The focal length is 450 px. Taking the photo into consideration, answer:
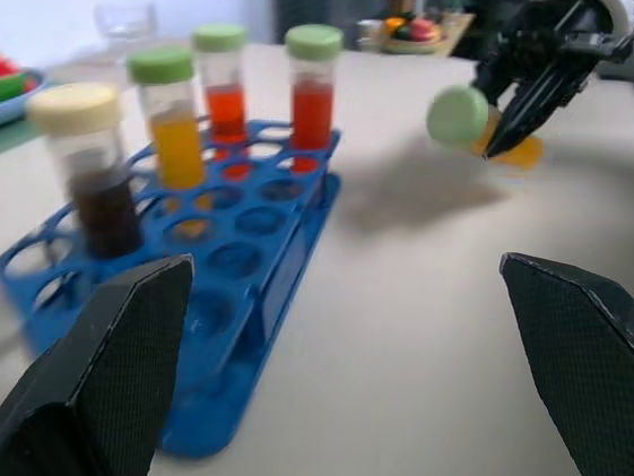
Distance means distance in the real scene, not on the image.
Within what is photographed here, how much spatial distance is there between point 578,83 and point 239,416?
294 mm

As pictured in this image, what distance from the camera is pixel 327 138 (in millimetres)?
309

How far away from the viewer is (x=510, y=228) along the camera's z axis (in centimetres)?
30.4

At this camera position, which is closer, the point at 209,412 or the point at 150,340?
the point at 150,340

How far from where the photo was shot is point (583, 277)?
78 mm

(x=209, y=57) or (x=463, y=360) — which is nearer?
(x=463, y=360)

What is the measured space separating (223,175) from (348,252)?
94 millimetres

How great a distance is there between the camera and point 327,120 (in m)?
0.30

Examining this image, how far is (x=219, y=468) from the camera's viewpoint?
0.17 metres

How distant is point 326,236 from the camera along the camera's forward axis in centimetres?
29.8

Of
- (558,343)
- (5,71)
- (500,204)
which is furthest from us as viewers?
(5,71)

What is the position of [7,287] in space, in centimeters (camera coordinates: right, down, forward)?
(-13.4, 2.1, 18.9)

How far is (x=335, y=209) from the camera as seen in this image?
32.4 cm

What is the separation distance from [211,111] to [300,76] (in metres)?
0.07

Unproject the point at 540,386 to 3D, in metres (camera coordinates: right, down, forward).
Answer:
(0.044, 0.029, 0.088)

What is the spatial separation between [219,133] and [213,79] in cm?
3.8

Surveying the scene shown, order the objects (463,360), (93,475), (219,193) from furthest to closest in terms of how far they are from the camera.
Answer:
1. (219,193)
2. (463,360)
3. (93,475)

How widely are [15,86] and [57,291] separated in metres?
0.35

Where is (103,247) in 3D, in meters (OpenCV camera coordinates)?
(-0.097, 0.004, 0.201)

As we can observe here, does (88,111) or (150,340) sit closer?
(150,340)

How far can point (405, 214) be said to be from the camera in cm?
32.0

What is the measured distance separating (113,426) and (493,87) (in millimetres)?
352

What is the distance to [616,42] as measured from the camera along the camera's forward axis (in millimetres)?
277
